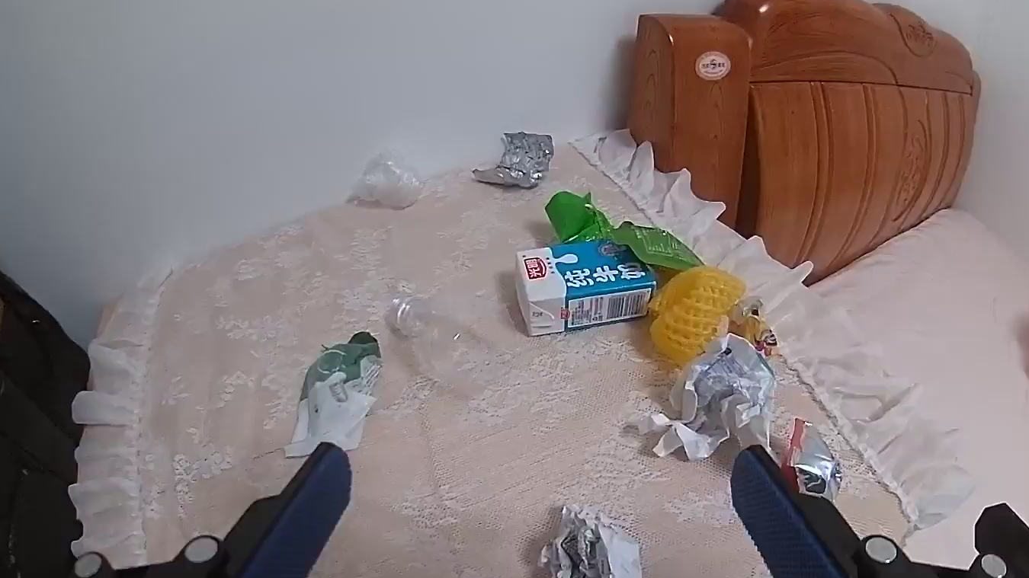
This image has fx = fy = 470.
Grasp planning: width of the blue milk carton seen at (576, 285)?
7.3 centimetres
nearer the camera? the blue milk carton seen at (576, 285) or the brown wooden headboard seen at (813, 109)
the blue milk carton
